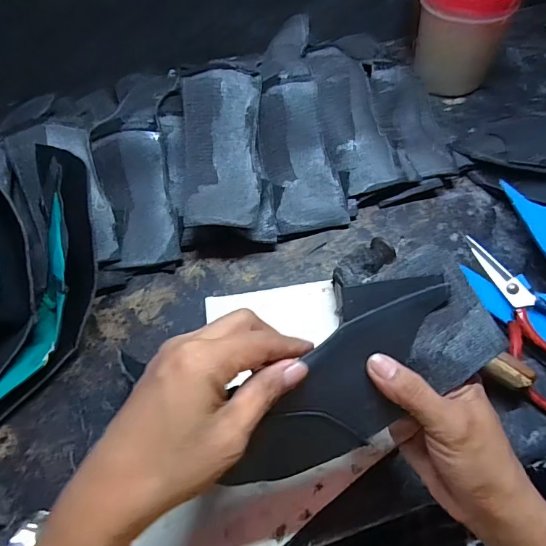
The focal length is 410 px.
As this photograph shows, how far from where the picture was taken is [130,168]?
0.488 meters

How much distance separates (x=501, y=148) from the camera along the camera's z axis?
46.8 centimetres

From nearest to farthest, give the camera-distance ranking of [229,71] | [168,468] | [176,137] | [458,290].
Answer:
[168,468], [458,290], [229,71], [176,137]

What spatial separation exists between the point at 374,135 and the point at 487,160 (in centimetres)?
13.6

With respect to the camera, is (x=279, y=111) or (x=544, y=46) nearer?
(x=279, y=111)

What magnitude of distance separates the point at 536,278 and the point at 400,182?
0.181 m

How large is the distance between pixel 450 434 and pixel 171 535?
0.226 meters

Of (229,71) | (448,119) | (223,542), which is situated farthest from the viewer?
(448,119)

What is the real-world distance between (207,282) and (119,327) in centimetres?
10.3

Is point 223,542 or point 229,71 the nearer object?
point 223,542

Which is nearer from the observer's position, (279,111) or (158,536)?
(158,536)

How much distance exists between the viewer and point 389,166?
1.581ft

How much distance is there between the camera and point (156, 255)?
1.513 feet

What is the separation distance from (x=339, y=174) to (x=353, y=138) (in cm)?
4.8

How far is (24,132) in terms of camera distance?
18.03 inches

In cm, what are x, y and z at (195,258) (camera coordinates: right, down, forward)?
(-9.1, -1.7, 48.0)

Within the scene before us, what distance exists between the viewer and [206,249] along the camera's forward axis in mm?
483

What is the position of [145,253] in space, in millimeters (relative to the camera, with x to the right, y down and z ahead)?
(-144, -22, 463)

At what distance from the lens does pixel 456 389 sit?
0.819 feet

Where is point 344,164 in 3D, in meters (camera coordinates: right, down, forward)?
(0.085, -0.130, 0.483)

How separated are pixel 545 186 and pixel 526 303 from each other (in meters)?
0.134

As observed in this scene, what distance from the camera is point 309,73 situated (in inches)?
18.46

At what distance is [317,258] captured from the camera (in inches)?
18.24
